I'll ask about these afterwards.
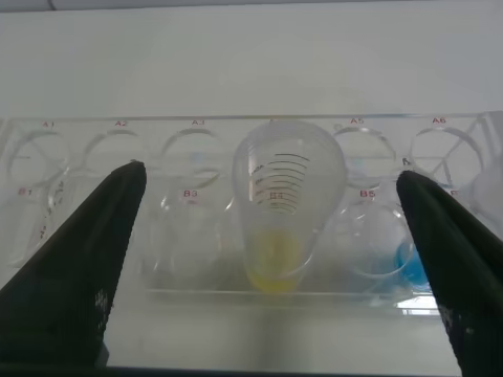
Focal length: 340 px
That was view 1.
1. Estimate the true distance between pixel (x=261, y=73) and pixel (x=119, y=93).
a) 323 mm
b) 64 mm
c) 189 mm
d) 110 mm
d
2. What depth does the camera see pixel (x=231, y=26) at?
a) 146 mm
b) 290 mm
b
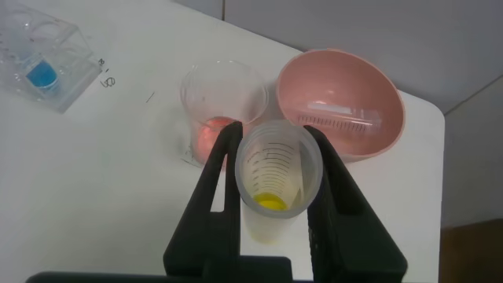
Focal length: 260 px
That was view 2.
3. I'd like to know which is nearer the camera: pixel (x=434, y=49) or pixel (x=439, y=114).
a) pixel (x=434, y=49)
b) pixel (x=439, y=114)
a
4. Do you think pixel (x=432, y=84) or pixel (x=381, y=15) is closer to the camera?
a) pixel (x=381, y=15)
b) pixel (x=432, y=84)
a
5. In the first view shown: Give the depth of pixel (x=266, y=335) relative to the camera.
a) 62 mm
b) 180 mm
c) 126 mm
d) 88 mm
b
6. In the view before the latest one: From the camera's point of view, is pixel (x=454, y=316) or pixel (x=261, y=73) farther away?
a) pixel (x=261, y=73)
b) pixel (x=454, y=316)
a
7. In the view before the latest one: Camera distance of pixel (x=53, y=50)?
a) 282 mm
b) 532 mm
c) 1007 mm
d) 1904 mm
a
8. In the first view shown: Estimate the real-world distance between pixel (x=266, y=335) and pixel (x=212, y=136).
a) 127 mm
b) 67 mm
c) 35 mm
a
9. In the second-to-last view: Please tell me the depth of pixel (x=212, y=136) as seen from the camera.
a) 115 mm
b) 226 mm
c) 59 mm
b
